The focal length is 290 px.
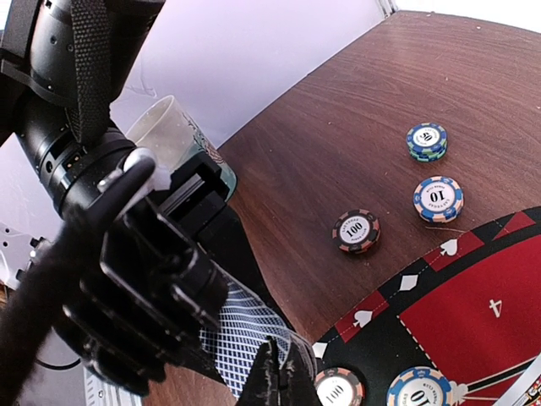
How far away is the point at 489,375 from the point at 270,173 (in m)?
0.305

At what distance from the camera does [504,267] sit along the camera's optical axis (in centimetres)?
15.2

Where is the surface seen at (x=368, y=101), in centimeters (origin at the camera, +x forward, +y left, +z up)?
(33.8, -12.0, 12.7)

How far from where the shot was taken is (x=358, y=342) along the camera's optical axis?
18.2 cm

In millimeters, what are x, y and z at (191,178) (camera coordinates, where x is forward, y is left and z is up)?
(128, 38, 10)

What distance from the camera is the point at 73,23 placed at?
0.236 ft

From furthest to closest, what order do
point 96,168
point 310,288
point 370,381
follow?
point 310,288 → point 370,381 → point 96,168

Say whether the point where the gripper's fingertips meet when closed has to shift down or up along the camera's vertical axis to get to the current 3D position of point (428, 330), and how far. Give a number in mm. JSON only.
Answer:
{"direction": "down", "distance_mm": 33}

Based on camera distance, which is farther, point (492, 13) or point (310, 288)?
point (492, 13)

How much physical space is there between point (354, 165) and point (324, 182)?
0.120 ft

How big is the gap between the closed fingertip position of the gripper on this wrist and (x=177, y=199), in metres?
0.077

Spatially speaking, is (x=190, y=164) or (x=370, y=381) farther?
(x=370, y=381)

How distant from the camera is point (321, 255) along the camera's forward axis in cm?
24.7

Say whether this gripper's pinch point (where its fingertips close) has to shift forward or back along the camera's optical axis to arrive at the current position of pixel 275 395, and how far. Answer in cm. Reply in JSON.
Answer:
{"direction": "back", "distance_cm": 3.1}

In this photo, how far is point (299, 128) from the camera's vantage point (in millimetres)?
377

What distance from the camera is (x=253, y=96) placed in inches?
19.24

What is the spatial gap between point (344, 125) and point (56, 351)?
574mm

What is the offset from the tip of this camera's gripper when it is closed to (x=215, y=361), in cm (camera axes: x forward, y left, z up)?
(2.9, 3.0, -2.3)

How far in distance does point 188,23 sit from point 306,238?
386mm

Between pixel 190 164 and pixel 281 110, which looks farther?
pixel 281 110

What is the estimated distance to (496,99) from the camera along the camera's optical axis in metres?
0.231

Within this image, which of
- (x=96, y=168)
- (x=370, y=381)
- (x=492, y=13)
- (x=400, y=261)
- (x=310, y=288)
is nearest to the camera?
(x=96, y=168)

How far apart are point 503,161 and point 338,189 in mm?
164

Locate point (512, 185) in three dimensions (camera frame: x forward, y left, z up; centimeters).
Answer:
(18.0, -19.7, 1.2)

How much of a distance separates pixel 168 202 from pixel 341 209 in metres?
0.180

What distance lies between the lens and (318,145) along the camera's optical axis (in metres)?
0.337

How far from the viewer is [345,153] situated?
0.305 metres
